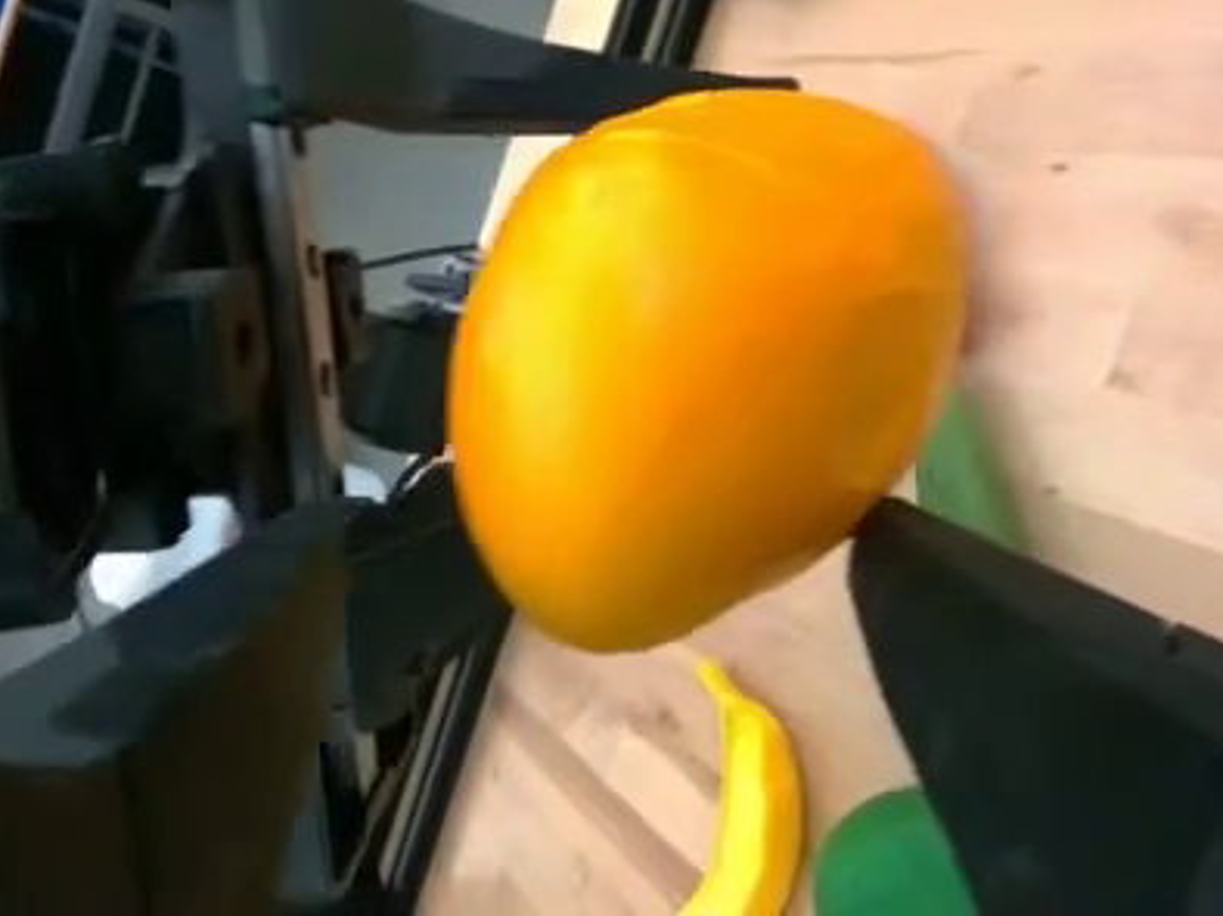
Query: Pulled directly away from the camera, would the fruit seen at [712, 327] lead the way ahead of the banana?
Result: no
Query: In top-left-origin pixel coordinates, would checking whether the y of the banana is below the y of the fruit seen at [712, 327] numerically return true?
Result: no
